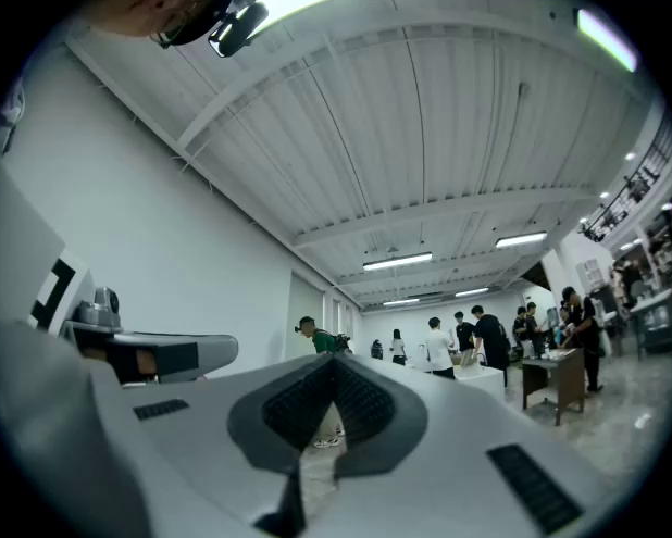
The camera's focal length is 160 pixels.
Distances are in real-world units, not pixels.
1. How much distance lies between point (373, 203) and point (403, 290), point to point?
Around 3.43 metres
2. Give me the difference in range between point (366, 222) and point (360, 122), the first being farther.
Around 0.95 metres
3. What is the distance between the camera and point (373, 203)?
Around 1.94 metres
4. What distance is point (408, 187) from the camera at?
Around 1.70 metres
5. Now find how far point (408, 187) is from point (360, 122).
Around 0.91 metres
